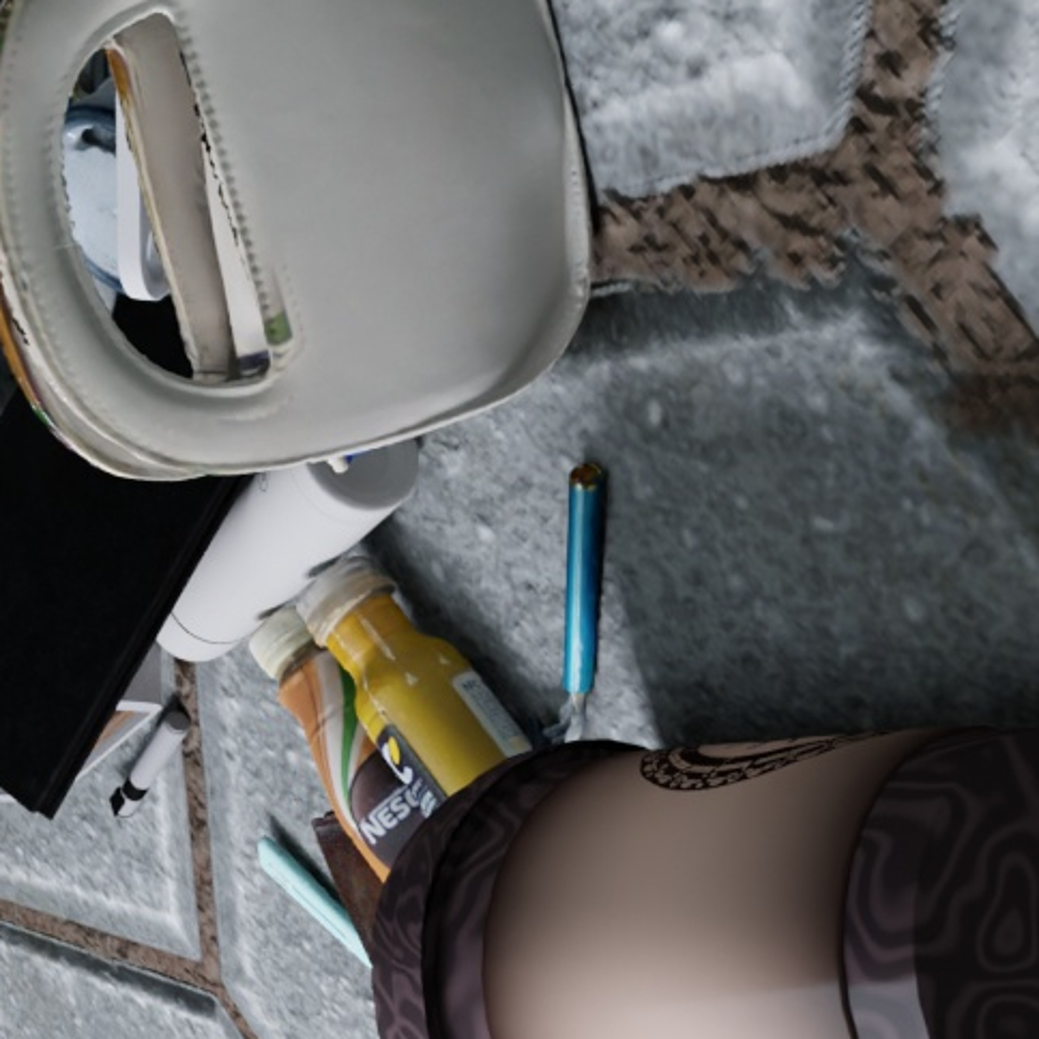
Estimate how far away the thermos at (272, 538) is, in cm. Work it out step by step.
Edges: (165, 651), (414, 442)
Physical size across the view ≈ 14.6 cm
Apparent size = sqrt((414 - 165)^2 + (651 - 442)^2) = 325 px
Focal length ≈ 1970 px
Distance = focal length * physical size / apparent size = 1970 * 14.6 / 325 = 88.5 cm
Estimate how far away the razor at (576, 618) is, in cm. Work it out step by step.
Edges: (594, 463), (567, 741)
Physical size across the view ≈ 10.8 cm
Apparent size = sqrt((594 - 567)^2 + (741 - 463)^2) = 279 px
Distance = focal length * physical size / apparent size = 1970 * 10.8 / 279 = 76.3 cm
